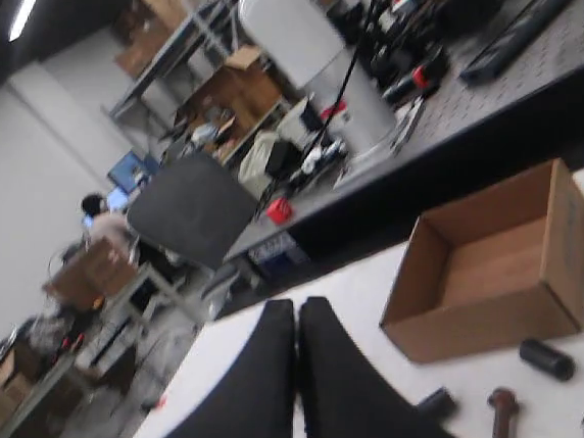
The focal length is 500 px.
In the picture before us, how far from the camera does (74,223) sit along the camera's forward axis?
142.98 inches

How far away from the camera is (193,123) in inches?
140.92

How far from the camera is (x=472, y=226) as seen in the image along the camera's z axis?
54.6 cm

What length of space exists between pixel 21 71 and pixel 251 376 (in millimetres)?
4332

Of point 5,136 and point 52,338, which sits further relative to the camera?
point 5,136

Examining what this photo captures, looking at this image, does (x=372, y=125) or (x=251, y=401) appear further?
(x=372, y=125)

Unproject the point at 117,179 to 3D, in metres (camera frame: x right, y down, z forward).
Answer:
(-1.252, -0.287, 3.614)

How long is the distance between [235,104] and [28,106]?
160.4 cm

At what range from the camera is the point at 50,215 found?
3.570 m

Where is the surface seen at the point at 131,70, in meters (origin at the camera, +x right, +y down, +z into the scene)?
(-1.144, -1.054, 3.558)

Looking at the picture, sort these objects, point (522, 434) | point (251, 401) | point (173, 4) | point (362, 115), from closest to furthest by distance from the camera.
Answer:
point (251, 401) < point (522, 434) < point (362, 115) < point (173, 4)

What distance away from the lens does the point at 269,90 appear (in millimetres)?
3243

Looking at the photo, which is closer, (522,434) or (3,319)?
(522,434)

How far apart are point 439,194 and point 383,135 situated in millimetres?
179

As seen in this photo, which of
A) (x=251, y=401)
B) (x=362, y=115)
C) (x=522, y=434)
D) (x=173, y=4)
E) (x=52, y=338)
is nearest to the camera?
(x=251, y=401)

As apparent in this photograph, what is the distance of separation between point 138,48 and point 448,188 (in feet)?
10.631

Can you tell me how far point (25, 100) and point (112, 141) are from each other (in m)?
0.664

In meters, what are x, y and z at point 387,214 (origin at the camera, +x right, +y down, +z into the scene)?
(0.143, -0.006, 0.751)

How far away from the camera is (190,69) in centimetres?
400.1

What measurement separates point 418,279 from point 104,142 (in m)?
3.827

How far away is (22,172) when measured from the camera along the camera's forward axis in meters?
3.555

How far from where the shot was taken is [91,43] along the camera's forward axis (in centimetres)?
405.6

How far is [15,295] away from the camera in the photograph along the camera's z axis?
3332 millimetres
